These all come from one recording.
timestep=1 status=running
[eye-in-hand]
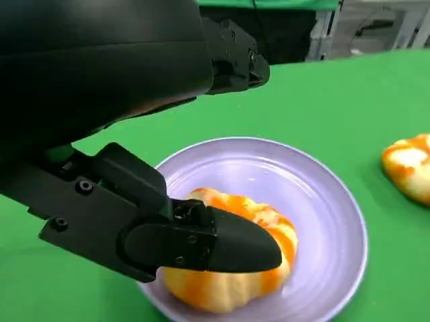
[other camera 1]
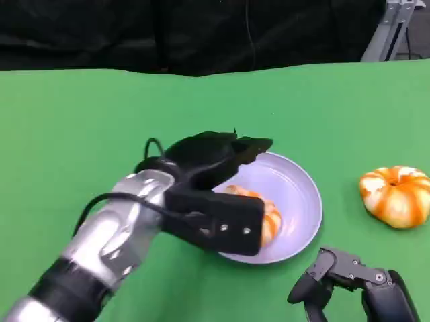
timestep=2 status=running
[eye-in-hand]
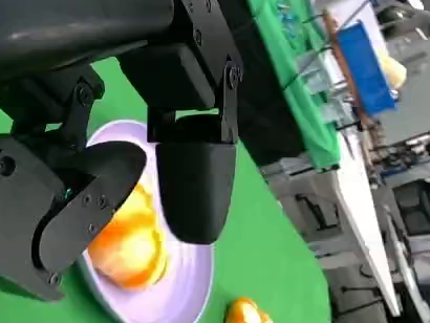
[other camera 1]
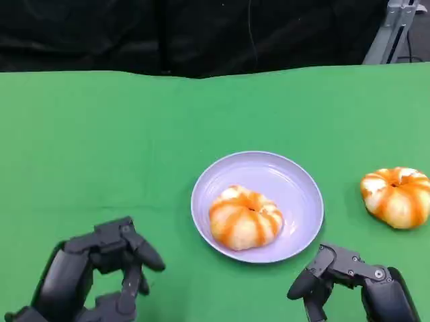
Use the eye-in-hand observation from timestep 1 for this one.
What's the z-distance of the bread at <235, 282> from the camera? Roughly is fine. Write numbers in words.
Seventeen centimetres
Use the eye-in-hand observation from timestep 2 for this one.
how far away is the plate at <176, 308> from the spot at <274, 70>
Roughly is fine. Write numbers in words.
Seventy centimetres
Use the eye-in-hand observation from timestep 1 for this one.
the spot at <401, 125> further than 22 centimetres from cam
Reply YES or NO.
YES
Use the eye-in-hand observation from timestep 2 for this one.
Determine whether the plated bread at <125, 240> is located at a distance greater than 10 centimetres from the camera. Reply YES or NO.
YES
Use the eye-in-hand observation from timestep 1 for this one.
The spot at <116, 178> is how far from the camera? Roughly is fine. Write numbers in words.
Nine centimetres
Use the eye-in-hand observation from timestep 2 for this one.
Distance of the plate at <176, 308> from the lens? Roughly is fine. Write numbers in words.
Thirty-eight centimetres
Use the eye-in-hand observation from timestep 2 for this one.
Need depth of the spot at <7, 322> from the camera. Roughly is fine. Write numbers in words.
Twenty-four centimetres
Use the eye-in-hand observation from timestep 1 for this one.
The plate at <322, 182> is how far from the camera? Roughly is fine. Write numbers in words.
Twenty-five centimetres
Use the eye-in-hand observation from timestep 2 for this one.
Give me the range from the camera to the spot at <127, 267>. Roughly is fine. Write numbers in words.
Thirty-one centimetres
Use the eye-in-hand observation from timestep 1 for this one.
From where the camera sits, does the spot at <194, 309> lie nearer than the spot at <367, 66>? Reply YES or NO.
YES
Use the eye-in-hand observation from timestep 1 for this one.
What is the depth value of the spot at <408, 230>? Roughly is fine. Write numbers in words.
Twenty-three centimetres
